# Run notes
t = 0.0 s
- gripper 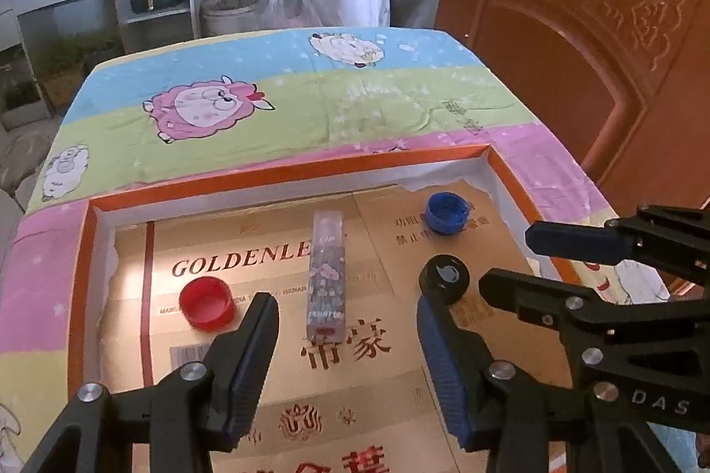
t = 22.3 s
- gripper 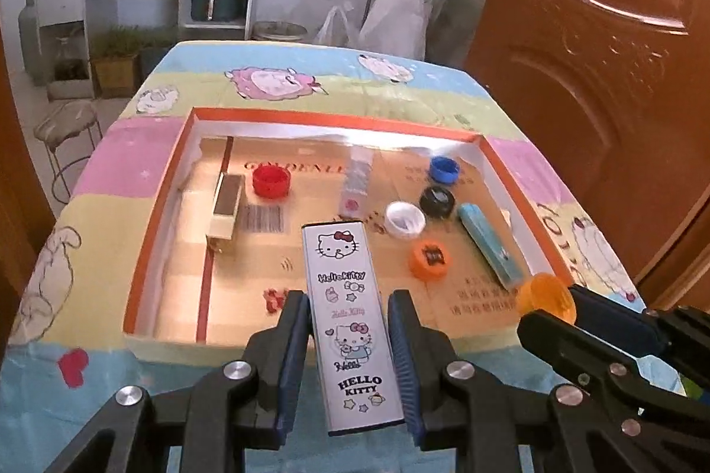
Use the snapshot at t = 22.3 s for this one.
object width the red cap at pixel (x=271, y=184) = 3.0 centimeters
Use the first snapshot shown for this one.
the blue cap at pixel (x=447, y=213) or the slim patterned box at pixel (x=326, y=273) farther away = the blue cap
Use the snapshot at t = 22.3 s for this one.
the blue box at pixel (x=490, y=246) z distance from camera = 27.1 centimeters
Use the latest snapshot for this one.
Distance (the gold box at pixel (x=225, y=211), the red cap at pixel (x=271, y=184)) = 4.7 centimeters
